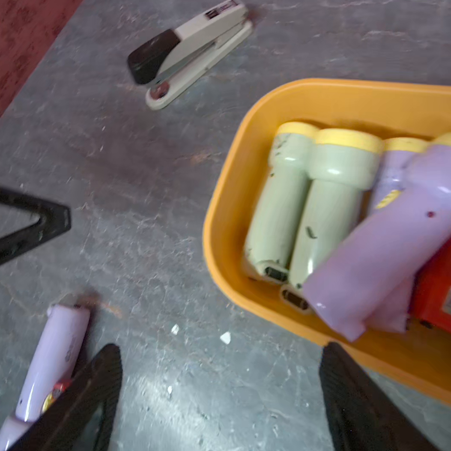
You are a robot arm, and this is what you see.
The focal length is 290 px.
which way to nudge the arm for the grey-white stapler at (x=188, y=49), left or right -> left
Approach-axis distance from fingertips to the orange-yellow storage box at (x=224, y=214), please. Give it in centimetres. Leave out the unit. -> 13.0
If I wanted my jaws lined up with the orange-yellow storage box at (x=224, y=214), how far would I slide sideways? Give it in centimetres. Leave out the unit. Use signs: + is right. -> +0.4
Where is the grey-white stapler at (x=188, y=49) vertically relative to where my hand is pointing, in the wrist camera image? Give it in centimetres. Leave out the unit. Positive means down. -> -8.3
Tell me the along-axis distance from the gripper's tips to the grey-white stapler at (x=188, y=49). Give it in centimetres. Leave out the unit. -> 29.9
